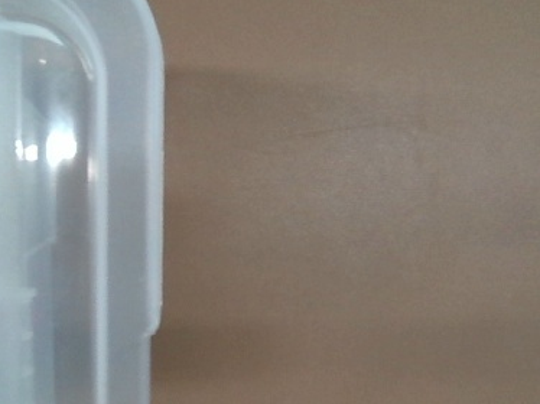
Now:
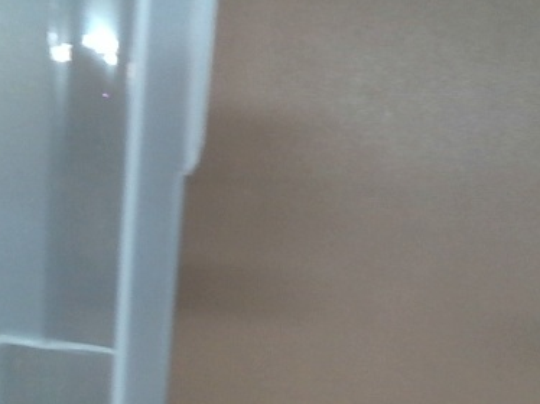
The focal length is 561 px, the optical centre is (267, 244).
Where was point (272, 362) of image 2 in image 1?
out of view
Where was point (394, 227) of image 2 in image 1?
out of view
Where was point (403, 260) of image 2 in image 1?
out of view
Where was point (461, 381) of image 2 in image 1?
out of view
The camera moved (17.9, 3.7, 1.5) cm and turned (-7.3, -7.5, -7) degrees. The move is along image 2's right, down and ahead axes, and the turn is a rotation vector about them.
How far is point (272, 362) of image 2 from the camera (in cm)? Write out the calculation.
Same point in image 1: out of view, so can't triangulate
Estimated depth: about 33.8 cm
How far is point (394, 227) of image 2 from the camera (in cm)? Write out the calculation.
Same point in image 1: out of view, so can't triangulate
Estimated depth: about 31.7 cm
